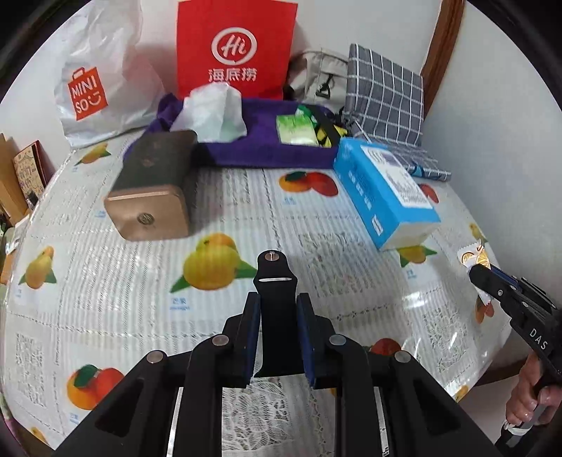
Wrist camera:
Need depth of the white plastic bag at pixel (x=214, y=113) from the camera. [cm] ~26.2 centimeters
Estimate the distance between the camera and the fruit-print tablecloth at pixel (x=105, y=299). [cm] ~15.2 centimeters
Tell me the distance from the camera to the black strap at pixel (x=275, y=281). [cm] ~12.2 centimeters
Give the depth of the green packet at pixel (x=295, y=130) relative to the camera. [cm] ~29.5 centimeters
how far away is the green packet at pixel (x=295, y=130) from the spot at (x=285, y=139)
[cm] ~2.4 centimeters
